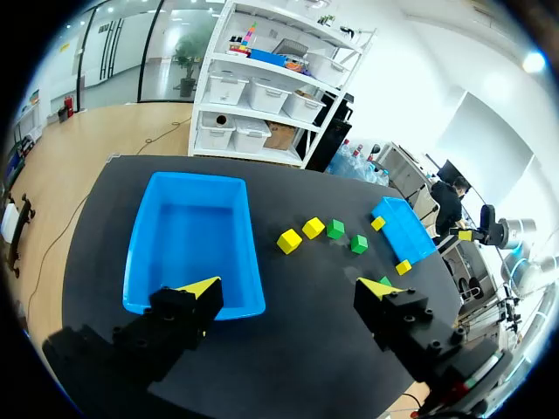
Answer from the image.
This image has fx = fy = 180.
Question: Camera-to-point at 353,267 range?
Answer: 0.38 m

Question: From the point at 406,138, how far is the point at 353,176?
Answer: 1.55 m

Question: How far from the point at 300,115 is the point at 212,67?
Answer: 0.98 m

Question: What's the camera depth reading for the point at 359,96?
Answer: 1.71 m

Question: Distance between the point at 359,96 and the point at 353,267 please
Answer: 2.11 m

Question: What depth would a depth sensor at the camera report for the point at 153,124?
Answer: 1.61 m

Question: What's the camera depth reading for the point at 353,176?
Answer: 1.85 m

